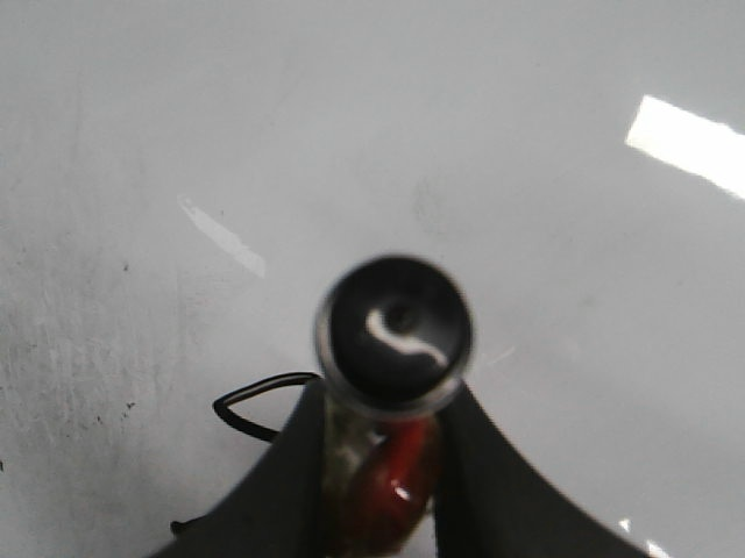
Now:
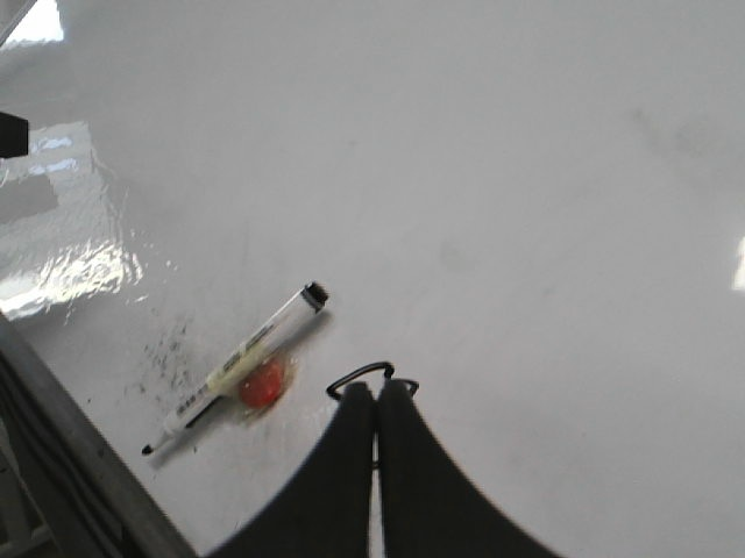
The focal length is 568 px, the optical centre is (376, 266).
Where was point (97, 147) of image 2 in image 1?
out of view
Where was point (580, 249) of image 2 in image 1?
[630, 238]
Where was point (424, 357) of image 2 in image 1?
hidden
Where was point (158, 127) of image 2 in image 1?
out of view
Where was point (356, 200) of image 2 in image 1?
[268, 85]
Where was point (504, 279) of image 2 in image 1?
[507, 267]
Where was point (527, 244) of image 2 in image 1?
[548, 216]
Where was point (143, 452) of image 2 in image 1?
out of view
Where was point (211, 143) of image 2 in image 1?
out of view
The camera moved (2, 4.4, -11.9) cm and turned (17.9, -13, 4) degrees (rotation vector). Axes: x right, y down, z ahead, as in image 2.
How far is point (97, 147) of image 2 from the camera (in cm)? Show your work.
In image 1: out of view, so can't triangulate
Depth: about 52.8 cm
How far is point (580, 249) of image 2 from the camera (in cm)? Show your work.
In image 1: (630, 238)
Lens distortion: small
With the camera's turn undone = (630, 238) rotated by (-17.9, 13, -4) degrees = (822, 403)
Parallax in x = 822 - 580 = 242 px
Pixels from centre = 822 - 376 = 446 px
Depth = (focal length * move right - pixels from centre * move ahead) / parallax = (568 * 2 - 446 * (-11.9)) / 242 = (1136 - (-5307.4)) / 242 = 6443.4 / 242 = 26.6 cm
